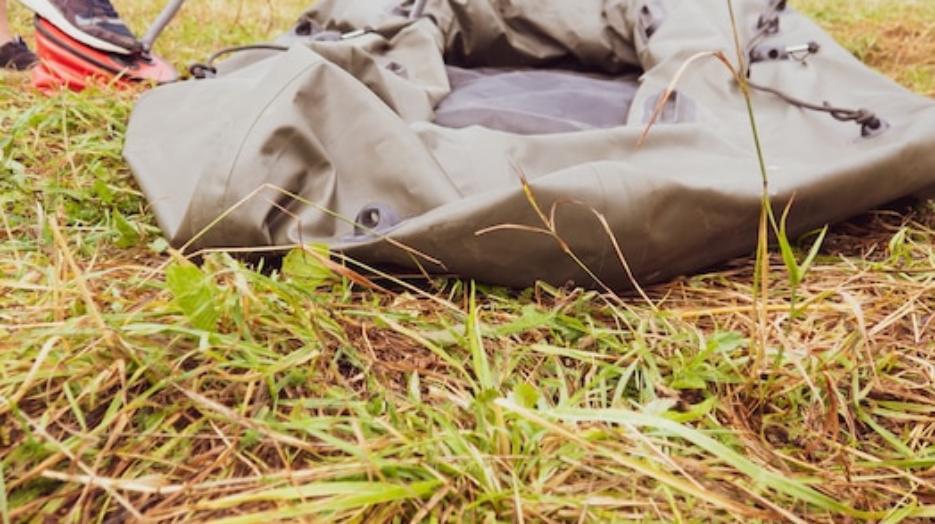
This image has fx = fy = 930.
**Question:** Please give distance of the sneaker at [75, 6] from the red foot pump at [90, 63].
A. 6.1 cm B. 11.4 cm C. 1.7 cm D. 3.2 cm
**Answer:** B. 11.4 cm

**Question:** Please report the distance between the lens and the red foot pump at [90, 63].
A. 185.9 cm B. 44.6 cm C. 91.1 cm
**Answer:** A. 185.9 cm

